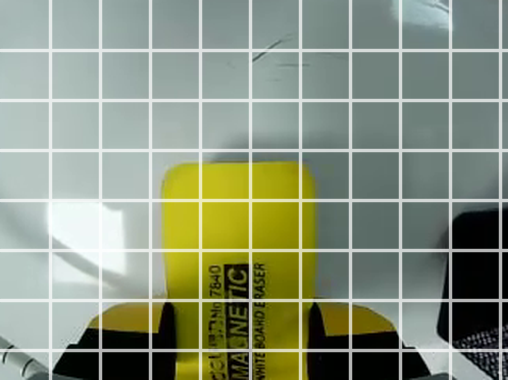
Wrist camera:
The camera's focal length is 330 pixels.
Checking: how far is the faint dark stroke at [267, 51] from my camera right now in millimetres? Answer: 137 mm
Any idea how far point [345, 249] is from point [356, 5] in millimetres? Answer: 117 mm
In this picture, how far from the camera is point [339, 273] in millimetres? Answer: 144 mm
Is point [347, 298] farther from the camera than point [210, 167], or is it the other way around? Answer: point [347, 298]
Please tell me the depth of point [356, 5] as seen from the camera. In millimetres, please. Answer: 138 mm
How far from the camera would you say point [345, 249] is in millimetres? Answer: 144 mm
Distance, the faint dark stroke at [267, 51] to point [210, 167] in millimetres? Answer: 69 mm
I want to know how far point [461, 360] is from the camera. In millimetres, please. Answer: 154 mm
